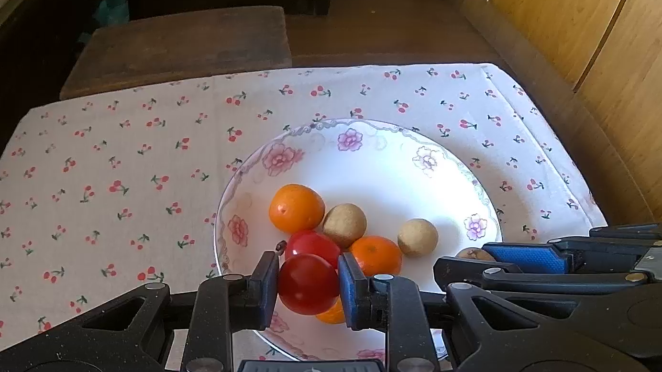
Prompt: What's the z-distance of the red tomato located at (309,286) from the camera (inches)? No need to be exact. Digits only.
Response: 5

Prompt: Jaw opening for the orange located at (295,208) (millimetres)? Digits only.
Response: 35

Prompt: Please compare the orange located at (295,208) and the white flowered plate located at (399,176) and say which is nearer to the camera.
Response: orange

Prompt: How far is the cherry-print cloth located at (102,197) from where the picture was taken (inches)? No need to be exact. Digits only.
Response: 10

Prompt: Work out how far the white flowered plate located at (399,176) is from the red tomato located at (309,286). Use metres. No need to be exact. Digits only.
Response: 0.16

